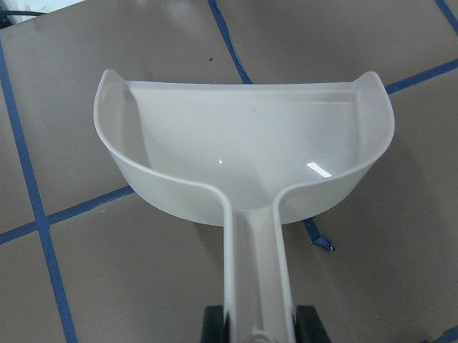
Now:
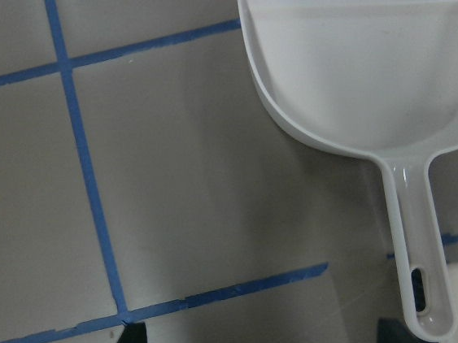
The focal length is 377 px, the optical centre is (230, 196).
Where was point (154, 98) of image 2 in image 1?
[127, 242]
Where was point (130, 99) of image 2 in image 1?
[105, 246]
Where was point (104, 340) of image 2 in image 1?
out of view
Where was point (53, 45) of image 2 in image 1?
[31, 206]
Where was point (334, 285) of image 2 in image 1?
out of view
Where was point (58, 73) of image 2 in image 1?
[37, 230]
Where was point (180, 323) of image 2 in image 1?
out of view
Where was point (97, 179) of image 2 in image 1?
[78, 328]
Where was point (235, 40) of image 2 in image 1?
hidden
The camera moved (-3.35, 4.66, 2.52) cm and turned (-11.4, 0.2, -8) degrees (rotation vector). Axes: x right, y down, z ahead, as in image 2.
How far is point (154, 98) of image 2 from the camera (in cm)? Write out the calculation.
Match in image 1: (127, 242)
Lens distortion: small
Corrected for the turn = (127, 242) rotated by (11.4, -0.2, 8) degrees = (125, 152)
Shift in y = 152 - 98 = 54 px
Pixels from centre = 152 - 196 = -44 px
Depth = (focal length * move down - pixels from centre * move ahead) / shift = (377 * 4.66 - (-44) * 2.52) / 54 = (1756.82 - (-110.88)) / 54 = 1867.7 / 54 = 34.6 cm
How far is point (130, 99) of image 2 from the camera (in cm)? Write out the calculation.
Match in image 1: (105, 246)
Lens distortion: small
Corrected for the turn = (105, 246) rotated by (11.4, -0.2, 8) degrees = (103, 153)
Shift in y = 153 - 99 = 54 px
Pixels from centre = 153 - 196 = -43 px
Depth = (focal length * move down - pixels from centre * move ahead) / shift = (377 * 4.66 - (-43) * 2.52) / 54 = (1756.82 - (-108.36)) / 54 = 1865.18 / 54 = 34.5 cm
